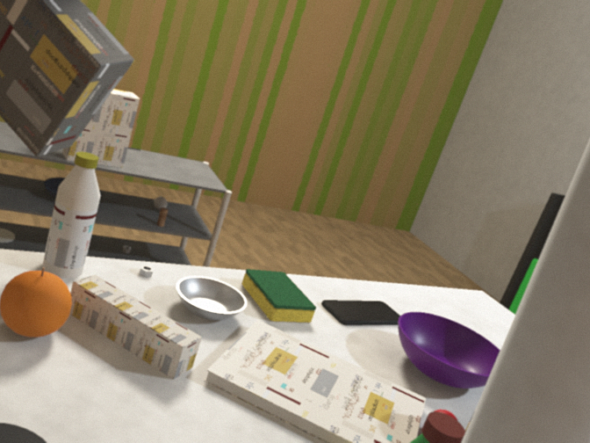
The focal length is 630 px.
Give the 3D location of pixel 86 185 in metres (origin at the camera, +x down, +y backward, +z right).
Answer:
(-0.047, -0.821, -0.276)

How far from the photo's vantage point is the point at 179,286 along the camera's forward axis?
88.8cm

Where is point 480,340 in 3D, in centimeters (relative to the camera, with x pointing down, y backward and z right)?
(18.6, -100.2, 28.9)

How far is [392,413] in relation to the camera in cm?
77.7

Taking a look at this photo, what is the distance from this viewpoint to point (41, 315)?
0.673 m

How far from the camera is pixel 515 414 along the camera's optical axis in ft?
1.152

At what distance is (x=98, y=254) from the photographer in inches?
76.56

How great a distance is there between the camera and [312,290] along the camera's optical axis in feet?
3.584

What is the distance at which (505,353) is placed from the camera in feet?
1.194

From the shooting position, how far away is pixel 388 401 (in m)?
0.801

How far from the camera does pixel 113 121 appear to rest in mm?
1706

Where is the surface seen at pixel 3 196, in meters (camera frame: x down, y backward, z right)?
(-0.070, -1.726, -0.818)

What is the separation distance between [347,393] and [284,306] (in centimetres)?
18.7
